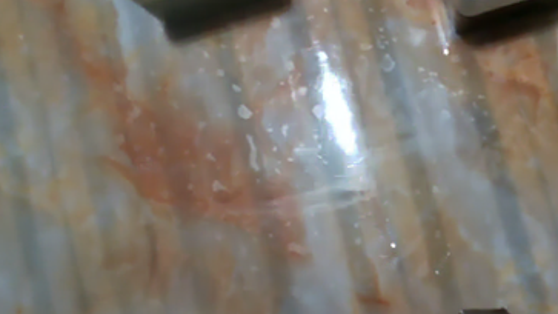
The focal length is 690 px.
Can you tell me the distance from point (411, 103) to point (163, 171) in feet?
0.491

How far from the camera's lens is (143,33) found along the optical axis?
42.9cm

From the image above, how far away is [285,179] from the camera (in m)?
0.406

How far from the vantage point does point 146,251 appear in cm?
41.6

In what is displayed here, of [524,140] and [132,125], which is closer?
[524,140]

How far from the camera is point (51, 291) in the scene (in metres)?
0.423

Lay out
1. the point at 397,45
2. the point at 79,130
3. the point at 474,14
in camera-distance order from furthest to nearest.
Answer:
the point at 79,130 > the point at 397,45 > the point at 474,14

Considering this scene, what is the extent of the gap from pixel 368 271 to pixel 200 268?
97 mm

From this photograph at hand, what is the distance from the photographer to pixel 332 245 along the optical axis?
397 millimetres

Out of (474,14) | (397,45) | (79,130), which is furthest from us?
(79,130)

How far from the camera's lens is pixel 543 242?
375 mm

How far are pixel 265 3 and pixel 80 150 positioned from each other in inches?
5.45

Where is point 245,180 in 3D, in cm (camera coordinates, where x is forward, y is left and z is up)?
(41.0, 1.9, -1.4)

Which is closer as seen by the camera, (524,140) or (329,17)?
(524,140)

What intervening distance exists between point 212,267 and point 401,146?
129 millimetres

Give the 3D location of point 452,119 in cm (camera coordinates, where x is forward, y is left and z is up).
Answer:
(39.1, -9.9, 2.2)

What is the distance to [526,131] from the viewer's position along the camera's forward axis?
0.383 metres

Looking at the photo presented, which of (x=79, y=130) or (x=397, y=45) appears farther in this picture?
(x=79, y=130)

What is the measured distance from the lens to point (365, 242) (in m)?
0.393

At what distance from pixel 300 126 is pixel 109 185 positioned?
117 millimetres

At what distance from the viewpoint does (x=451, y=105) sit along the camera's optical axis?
0.392 m

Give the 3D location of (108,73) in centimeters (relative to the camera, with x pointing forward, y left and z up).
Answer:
(43.1, 10.0, 5.0)

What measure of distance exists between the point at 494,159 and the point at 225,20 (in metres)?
0.178
